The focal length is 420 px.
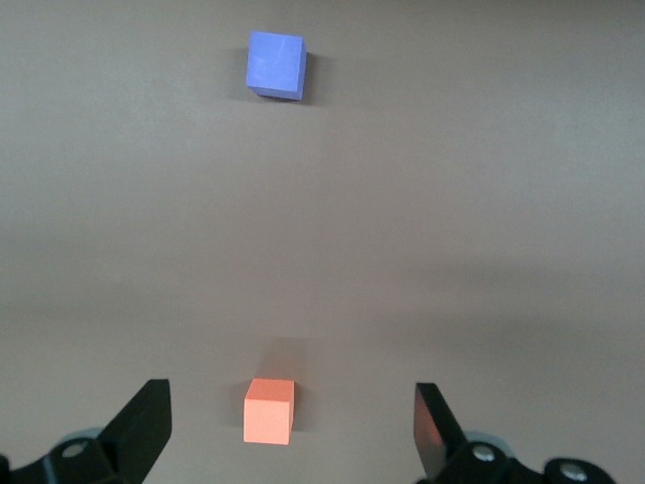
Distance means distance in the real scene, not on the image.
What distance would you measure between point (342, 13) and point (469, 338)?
0.458 metres

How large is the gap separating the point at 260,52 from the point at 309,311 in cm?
33.6

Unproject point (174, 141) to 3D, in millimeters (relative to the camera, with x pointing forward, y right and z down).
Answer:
(544, -195, -133)

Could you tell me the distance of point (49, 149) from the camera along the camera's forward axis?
0.552 metres

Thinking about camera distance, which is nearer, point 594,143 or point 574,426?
point 594,143

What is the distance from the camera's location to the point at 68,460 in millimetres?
101

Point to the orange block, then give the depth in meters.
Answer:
(288, 401), 0.549 meters

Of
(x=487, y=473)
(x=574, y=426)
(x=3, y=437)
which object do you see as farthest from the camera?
(x=3, y=437)

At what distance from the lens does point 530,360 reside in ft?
1.892

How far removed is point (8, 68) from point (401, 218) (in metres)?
0.550

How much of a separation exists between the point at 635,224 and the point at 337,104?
1.381 ft

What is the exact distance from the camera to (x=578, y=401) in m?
0.584

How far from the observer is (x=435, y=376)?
58.7 centimetres

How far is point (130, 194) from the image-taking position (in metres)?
0.559

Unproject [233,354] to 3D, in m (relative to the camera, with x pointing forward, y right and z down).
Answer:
(0.596, -0.128, 0.161)

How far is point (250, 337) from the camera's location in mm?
590

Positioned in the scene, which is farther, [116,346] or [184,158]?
[116,346]

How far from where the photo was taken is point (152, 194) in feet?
1.830
